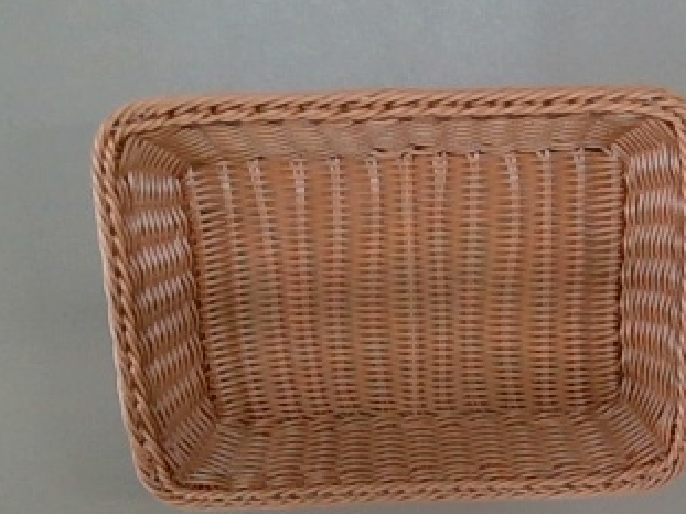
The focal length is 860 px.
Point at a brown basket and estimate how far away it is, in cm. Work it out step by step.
Location: (384, 296)
Endpoints: (397, 94), (405, 500)
Size in pixels = √((405 - 397)² + (500 - 94)²) = 406 px
Physical size ≈ 24.0 cm
Depth = focal length · physical size / size in pixels = 860 · 24.0 / 406 = 50.8 cm
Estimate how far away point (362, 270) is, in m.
0.544
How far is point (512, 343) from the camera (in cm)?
56.0
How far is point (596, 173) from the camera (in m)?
0.536
